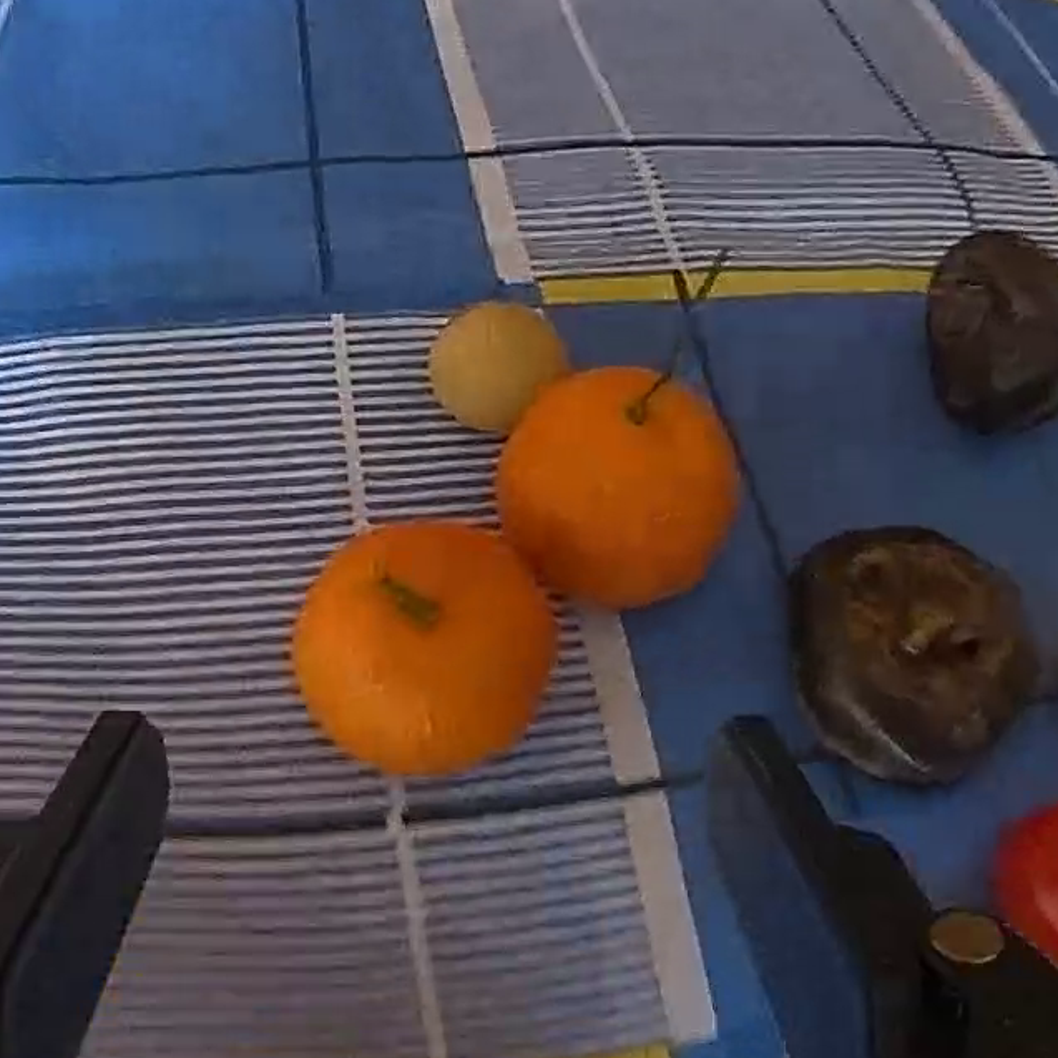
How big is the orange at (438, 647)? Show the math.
True size ≈ 3.8 cm
Endpoints: (291, 647), (553, 647)
Size in the image = 553 − 291 = 262 px
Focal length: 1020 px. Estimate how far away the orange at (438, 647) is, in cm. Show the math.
Depth = focal length × true size ÷ size in the image = 1020 × 3.8 ÷ 262 = 14.8 cm
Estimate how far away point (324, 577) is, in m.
0.15
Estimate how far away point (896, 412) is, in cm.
20.7
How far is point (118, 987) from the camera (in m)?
0.13
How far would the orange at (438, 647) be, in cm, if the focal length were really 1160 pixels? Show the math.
Depth = focal length × true size ÷ size in the image = 1160 × 3.8 ÷ 262 = 16.8 cm
